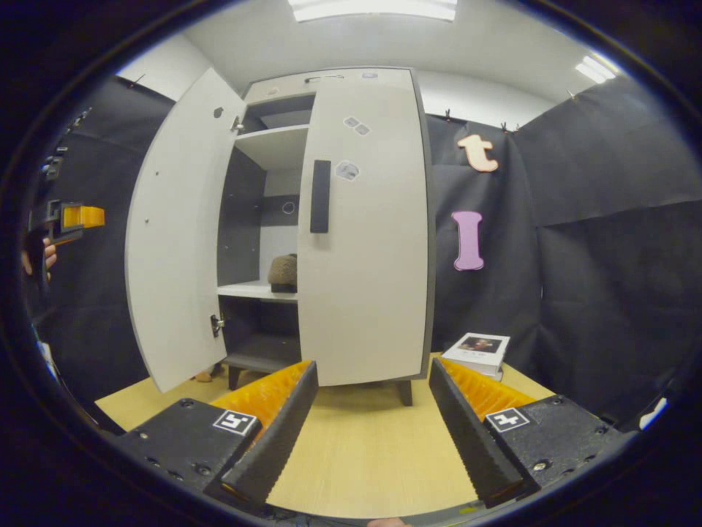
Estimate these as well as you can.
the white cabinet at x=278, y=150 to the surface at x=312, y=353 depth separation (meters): 0.146
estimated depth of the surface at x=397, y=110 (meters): 0.455
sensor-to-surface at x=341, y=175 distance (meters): 0.452
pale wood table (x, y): x=366, y=446
